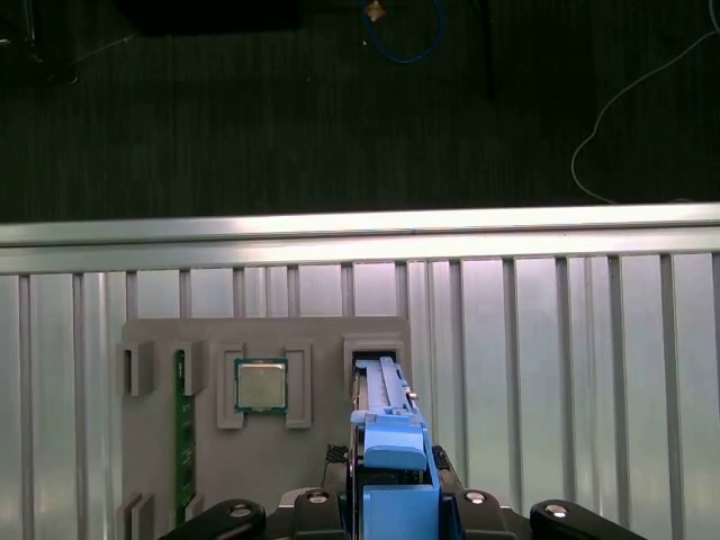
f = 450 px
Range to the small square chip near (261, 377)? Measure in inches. 12.0 inches
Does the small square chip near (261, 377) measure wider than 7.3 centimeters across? No
